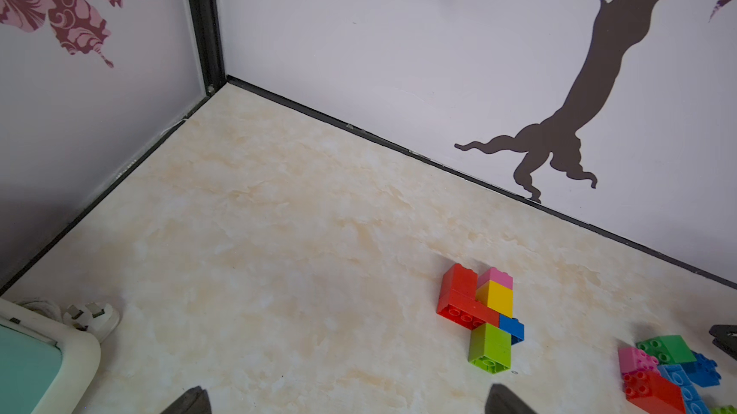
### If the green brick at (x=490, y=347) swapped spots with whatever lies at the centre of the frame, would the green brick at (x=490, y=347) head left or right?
Left.

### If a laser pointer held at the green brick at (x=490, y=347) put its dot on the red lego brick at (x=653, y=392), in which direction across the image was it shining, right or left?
Right.

